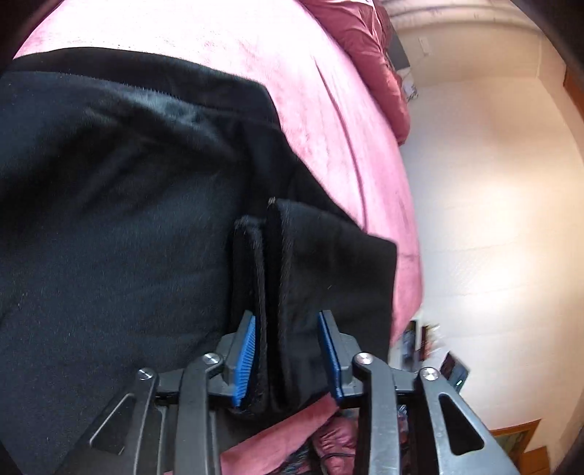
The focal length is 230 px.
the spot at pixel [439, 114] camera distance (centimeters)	160
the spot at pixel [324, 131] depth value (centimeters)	31
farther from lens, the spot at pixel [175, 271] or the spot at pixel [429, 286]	spot at pixel [429, 286]
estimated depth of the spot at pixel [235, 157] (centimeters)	15
